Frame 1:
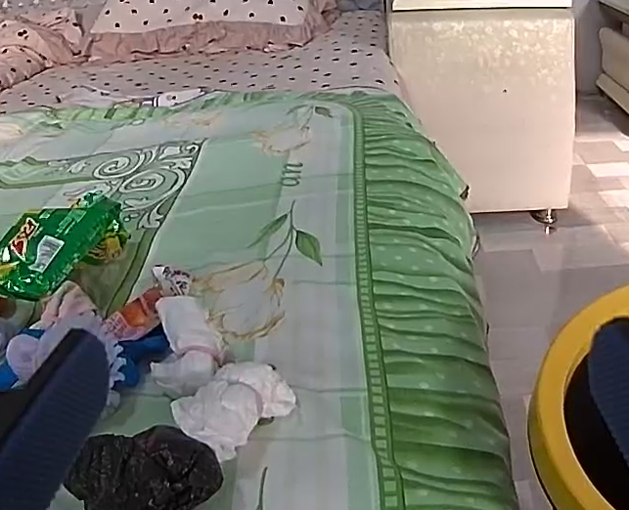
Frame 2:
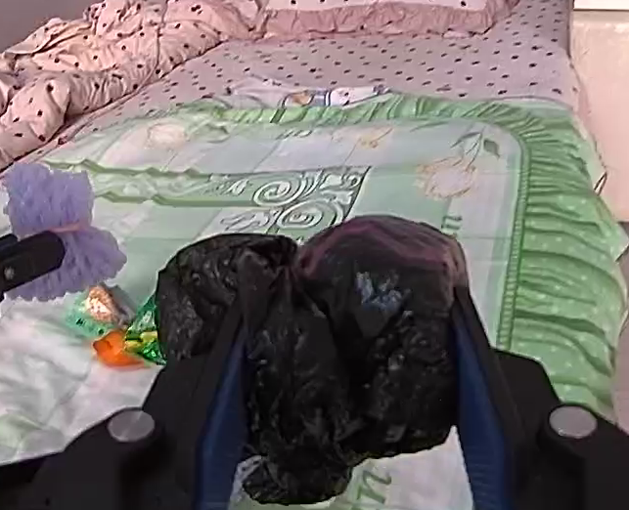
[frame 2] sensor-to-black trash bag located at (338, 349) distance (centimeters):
11.5
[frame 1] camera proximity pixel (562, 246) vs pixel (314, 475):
pixel (314, 475)
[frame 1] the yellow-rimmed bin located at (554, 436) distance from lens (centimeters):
30.2
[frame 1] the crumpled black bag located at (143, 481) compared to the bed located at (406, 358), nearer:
crumpled black bag
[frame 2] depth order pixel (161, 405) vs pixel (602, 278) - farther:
pixel (602, 278)
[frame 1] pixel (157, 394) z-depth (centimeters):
40.2
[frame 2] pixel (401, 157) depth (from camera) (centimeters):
84.0
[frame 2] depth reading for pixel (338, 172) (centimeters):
84.7
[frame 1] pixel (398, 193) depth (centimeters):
62.6
